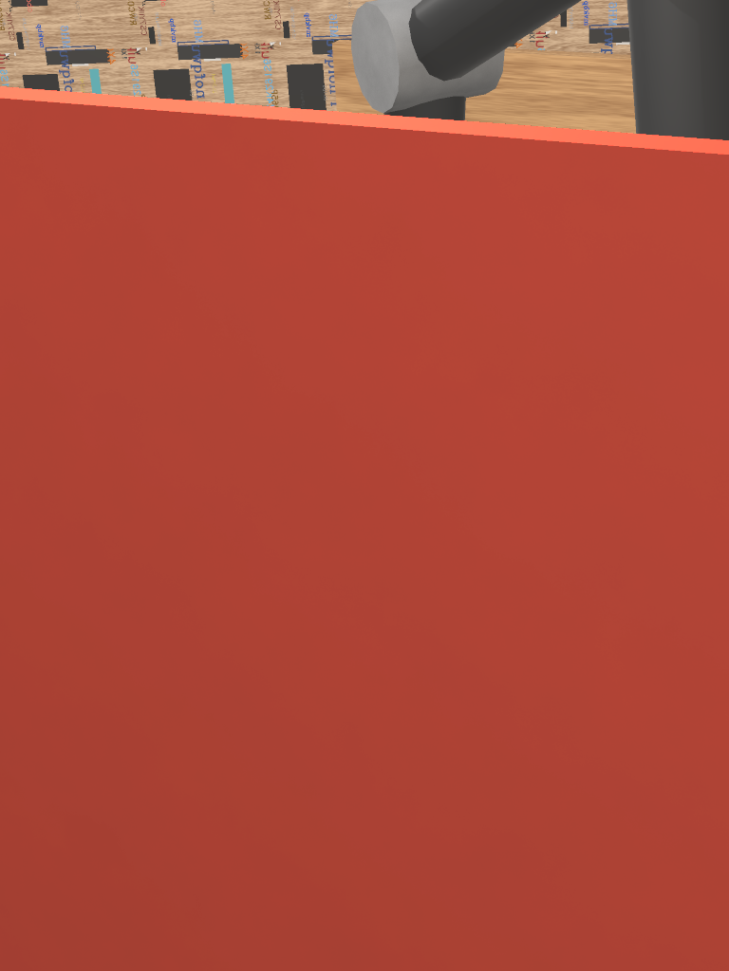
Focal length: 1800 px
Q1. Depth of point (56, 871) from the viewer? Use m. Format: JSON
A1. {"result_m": 1.14}

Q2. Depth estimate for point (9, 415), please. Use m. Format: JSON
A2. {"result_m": 0.99}

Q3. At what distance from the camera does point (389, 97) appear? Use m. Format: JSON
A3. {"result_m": 1.58}

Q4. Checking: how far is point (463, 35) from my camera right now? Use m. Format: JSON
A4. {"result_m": 1.47}

